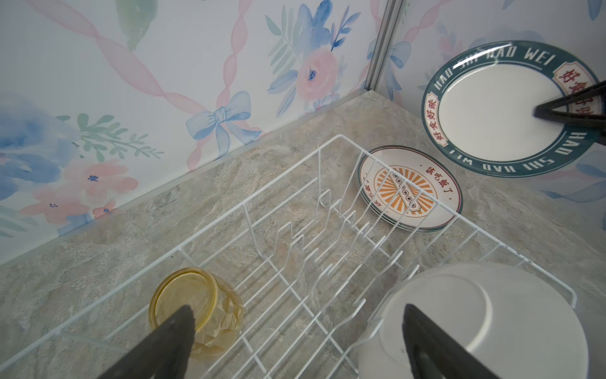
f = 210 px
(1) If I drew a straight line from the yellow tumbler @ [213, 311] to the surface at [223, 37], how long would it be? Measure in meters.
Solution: ~0.391 m
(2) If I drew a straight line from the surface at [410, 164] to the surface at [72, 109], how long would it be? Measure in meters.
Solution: ~0.588 m
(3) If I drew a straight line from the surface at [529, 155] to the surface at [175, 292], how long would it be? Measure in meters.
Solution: ~0.482 m
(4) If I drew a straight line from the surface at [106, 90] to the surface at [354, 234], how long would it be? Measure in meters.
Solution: ~0.435 m
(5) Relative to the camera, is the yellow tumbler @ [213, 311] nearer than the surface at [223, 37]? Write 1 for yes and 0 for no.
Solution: 1
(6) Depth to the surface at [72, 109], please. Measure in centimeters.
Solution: ~29.2 cm
